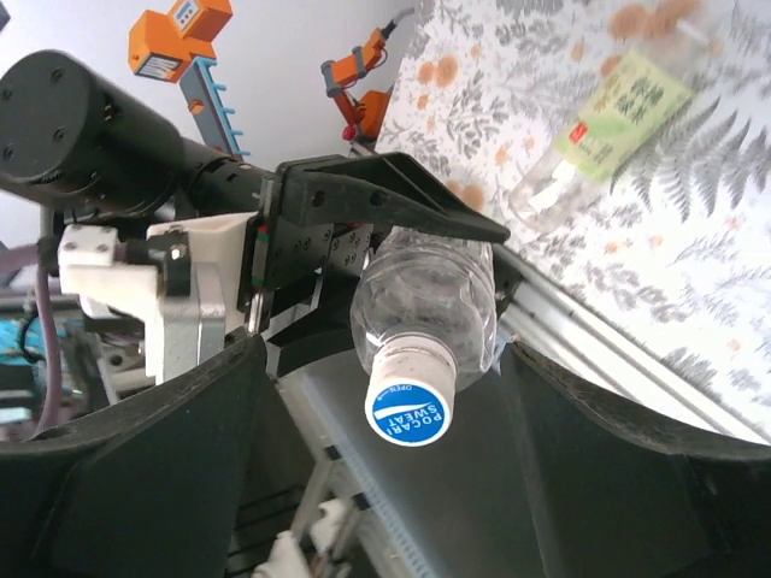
With a barrier placed midway between the blue-topped cap seen at (410, 399) and the green-labelled bottle seen at (614, 114), which side of it in the image, left or right, would the arm reach to grab the green-labelled bottle seen at (614, 114)? Answer in JSON. -> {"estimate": "right"}
Which way does the green-labelled bottle seen at (614, 114) slide in the picture if it's pulled away from the blue-topped cap seen at (410, 399), left or right? Answer in JSON. -> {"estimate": "right"}
If the photo is trimmed a little at a time from the top, which of the green-labelled bottle seen at (614, 114) or the blue-topped cap seen at (410, 399) gets cut off first? Answer in JSON. -> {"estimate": "the green-labelled bottle"}
Which fits the blank to make this true, farther from or closer to: 'the blue-topped cap seen at (410, 399) is ___ the camera than the green-labelled bottle seen at (614, 114)'? Answer in JSON. -> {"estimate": "closer to"}
Would a student be correct in claiming the camera is closer to the blue-topped cap seen at (410, 399) than to the green-labelled bottle seen at (614, 114)? Answer in JSON. -> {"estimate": "yes"}
